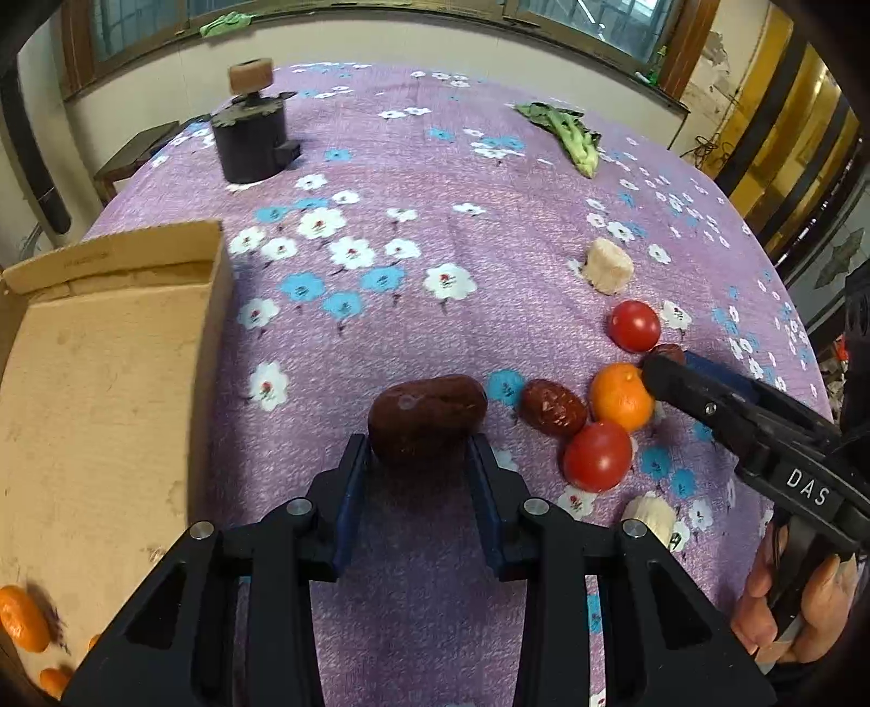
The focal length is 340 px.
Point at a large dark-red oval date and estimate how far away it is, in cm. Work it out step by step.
Location: (427, 417)
Endpoints: (367, 428), (486, 409)
Size in pixels = √((486 - 367)² + (428 - 409)²) = 121 px
True size ≈ 4.3 cm
Depth = focal length × true size / size in pixels = 340 × 4.3 / 121 = 12.1 cm
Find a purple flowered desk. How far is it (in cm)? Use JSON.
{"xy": [435, 218], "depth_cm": 19.5}
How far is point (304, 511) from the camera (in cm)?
7.5
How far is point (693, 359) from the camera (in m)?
0.14
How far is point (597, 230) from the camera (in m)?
0.22
